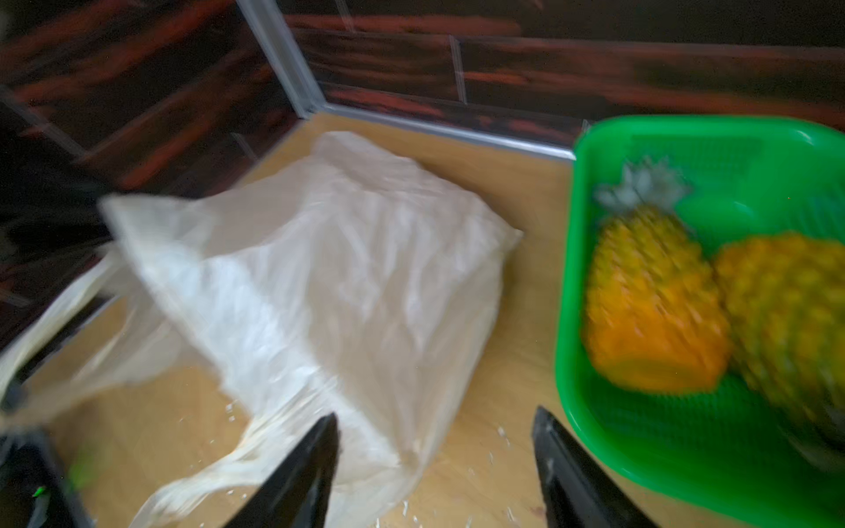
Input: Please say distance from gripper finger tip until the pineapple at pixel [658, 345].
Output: 21.9 centimetres
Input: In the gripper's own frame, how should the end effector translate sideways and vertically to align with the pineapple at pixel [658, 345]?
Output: right by 17.4 centimetres / down by 6.6 centimetres
